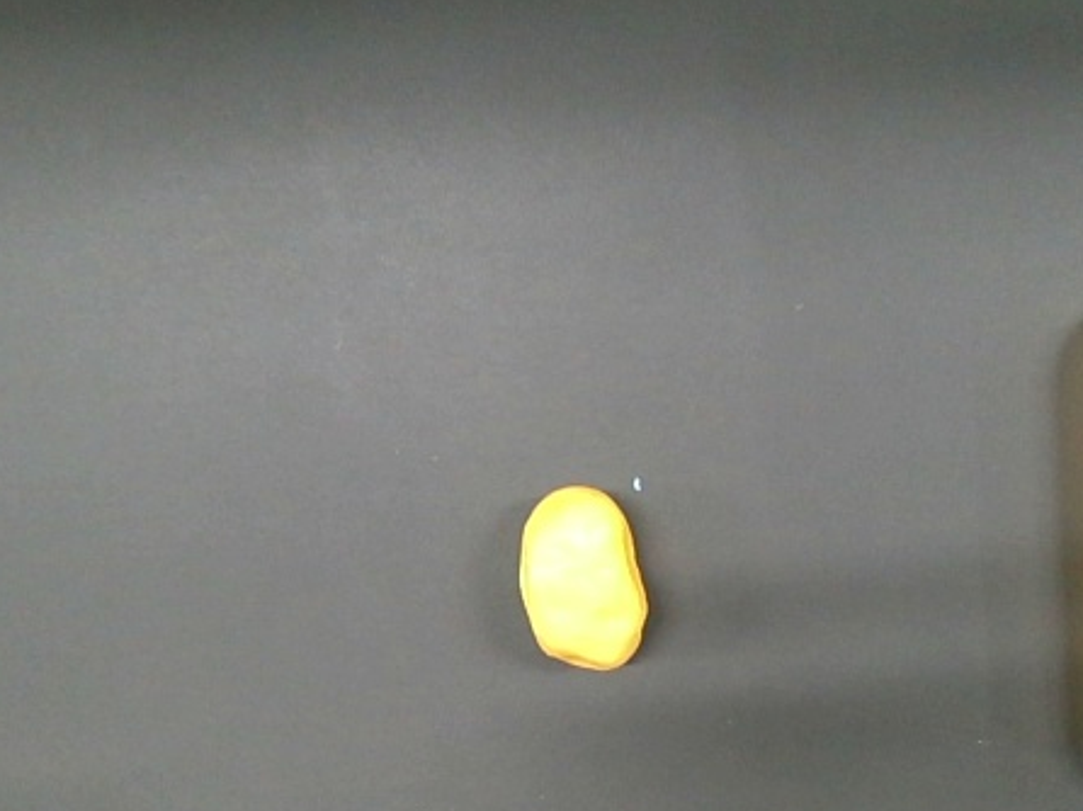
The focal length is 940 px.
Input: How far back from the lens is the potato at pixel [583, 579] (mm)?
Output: 449 mm
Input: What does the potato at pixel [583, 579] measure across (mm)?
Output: 59 mm
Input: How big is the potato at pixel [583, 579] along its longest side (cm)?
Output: 9.1 cm
